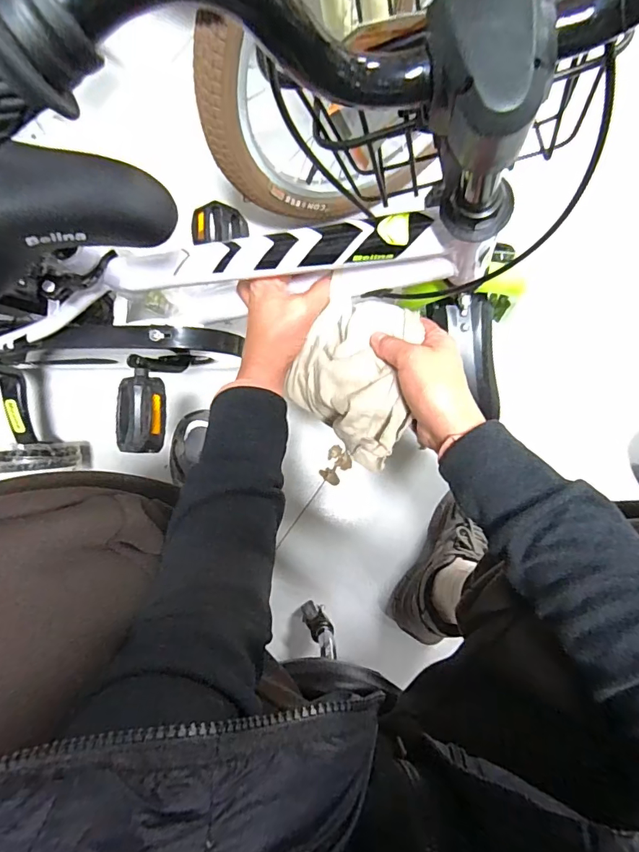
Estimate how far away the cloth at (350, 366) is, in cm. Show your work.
Edges: (418, 313), (350, 460)
Real size ≈ 14.6 cm
Apparent size = √((418 - 350)² + (460 - 313)²) = 162 px
Focal length ≈ 460 px
Distance = focal length × real size / apparent size = 460 × 14.6 / 162 = 41.5 cm
